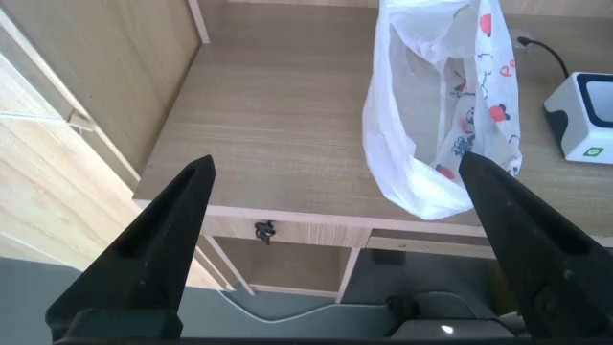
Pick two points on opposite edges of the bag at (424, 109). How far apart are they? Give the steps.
Physical size ≈ 19.3 cm
Opposite edges: (363, 109), (517, 109)
Size in the image = 517 − 363 = 154 px
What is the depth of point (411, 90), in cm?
49.2
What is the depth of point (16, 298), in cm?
103.3
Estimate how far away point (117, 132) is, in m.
0.39
